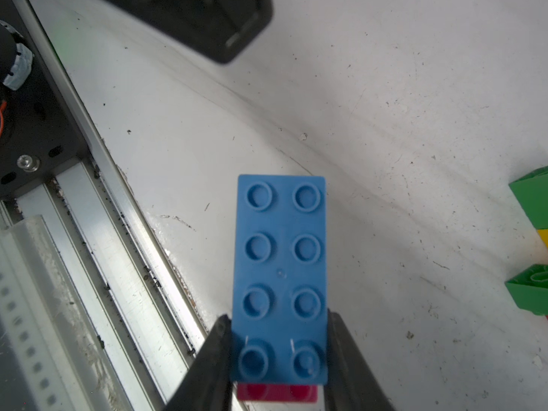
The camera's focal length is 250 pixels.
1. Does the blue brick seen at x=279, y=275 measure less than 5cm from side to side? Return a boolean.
true
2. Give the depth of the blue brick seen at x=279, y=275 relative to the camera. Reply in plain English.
The blue brick seen at x=279, y=275 sits 8.6cm from the camera.
